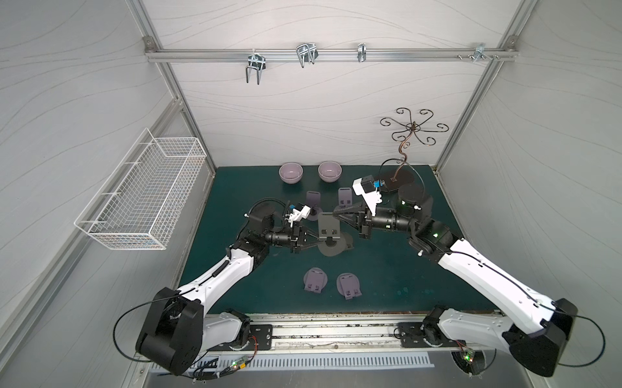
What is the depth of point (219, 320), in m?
0.578
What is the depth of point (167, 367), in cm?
40.3
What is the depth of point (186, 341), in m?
0.402
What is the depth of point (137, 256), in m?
0.735
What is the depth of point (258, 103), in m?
1.000
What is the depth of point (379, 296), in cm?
83.1
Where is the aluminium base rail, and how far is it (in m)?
(294, 334), 0.764 m
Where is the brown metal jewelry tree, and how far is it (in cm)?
(396, 179), 116.6 cm
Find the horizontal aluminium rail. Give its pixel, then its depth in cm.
(151, 54), 78.2 cm
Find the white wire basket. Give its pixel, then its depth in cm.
(142, 201), 70.4 cm
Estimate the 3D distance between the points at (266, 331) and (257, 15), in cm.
100.9
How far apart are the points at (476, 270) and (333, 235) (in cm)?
32.8
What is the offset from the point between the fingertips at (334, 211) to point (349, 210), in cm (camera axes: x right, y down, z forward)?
3.6, -0.6, -3.3
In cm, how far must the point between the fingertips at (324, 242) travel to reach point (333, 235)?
6.5
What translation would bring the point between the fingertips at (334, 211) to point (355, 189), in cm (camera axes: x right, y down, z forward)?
4.4, -5.8, -7.4
